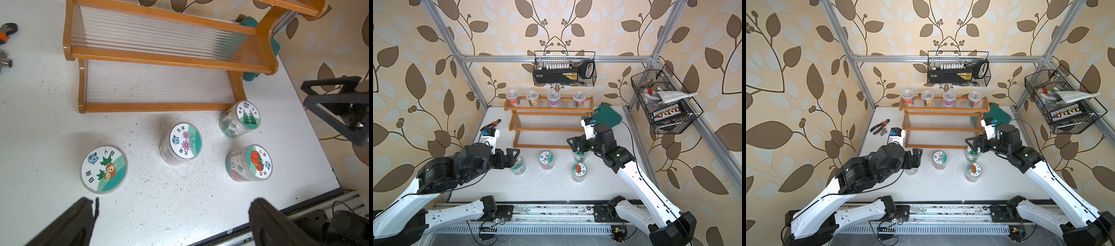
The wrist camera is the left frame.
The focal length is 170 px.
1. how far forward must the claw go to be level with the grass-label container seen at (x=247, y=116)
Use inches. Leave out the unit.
13
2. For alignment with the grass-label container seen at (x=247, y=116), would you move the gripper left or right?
right
